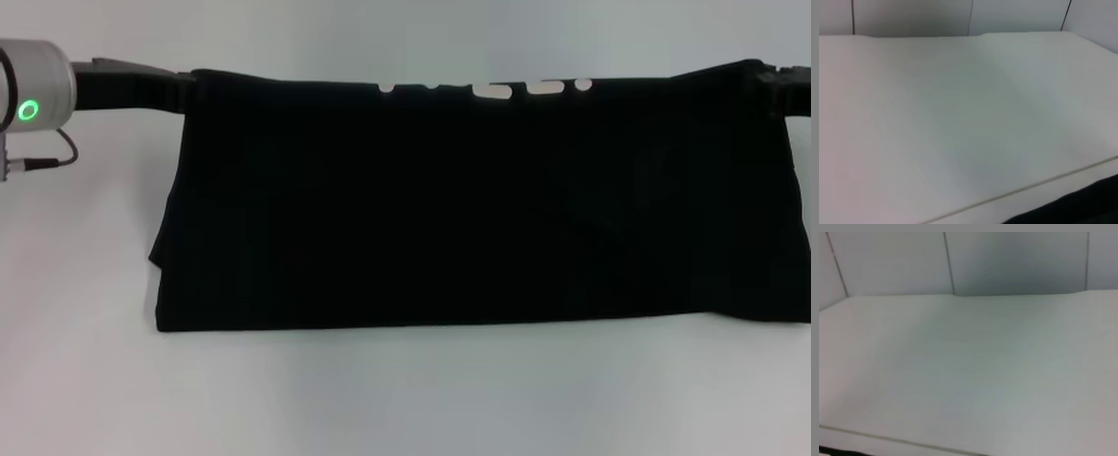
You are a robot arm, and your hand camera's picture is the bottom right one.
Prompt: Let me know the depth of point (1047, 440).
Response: 36.6 cm

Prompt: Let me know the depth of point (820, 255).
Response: 97.8 cm

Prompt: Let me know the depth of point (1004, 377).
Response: 50.4 cm

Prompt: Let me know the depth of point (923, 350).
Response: 64.2 cm

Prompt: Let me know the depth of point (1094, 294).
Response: 80.7 cm

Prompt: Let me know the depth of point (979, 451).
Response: 36.7 cm

